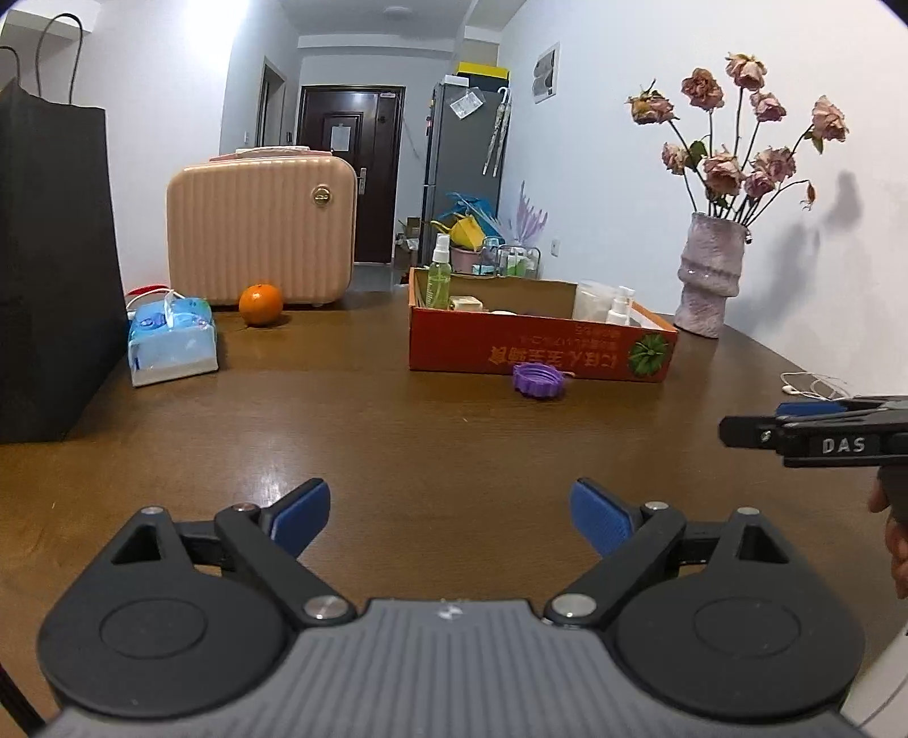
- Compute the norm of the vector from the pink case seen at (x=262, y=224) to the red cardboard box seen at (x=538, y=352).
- Roughly 43.3 cm
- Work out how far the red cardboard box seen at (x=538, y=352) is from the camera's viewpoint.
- Roughly 46.1 cm
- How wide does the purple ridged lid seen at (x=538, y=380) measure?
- Roughly 5.4 cm
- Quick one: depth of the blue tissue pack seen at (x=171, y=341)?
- Roughly 37.0 cm
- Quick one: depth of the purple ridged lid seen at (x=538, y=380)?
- Roughly 42.4 cm
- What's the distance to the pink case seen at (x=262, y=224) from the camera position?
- Roughly 55.2 cm
